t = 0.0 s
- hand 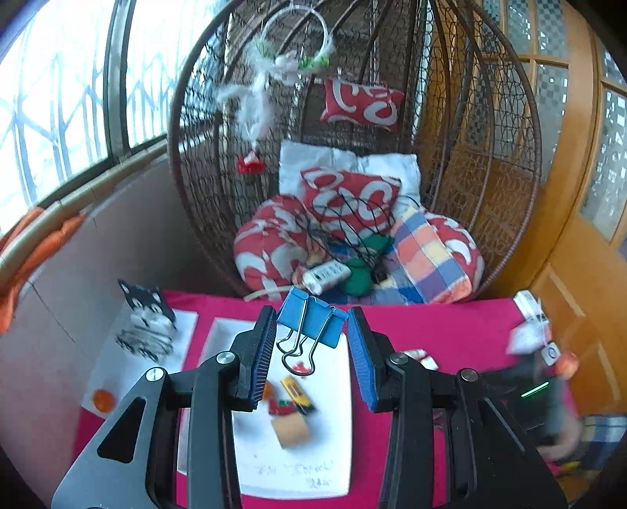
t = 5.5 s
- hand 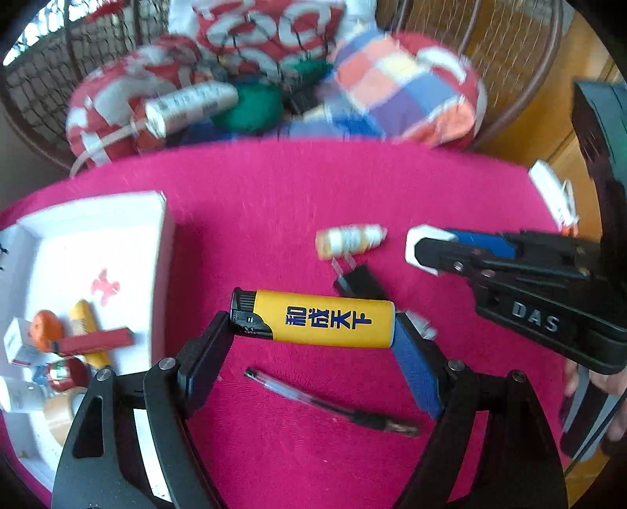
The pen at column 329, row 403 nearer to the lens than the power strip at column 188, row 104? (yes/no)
yes
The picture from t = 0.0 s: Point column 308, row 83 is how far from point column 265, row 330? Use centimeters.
92 cm
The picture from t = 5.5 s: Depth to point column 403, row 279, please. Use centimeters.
20 cm
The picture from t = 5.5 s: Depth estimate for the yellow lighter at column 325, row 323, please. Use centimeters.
10 cm
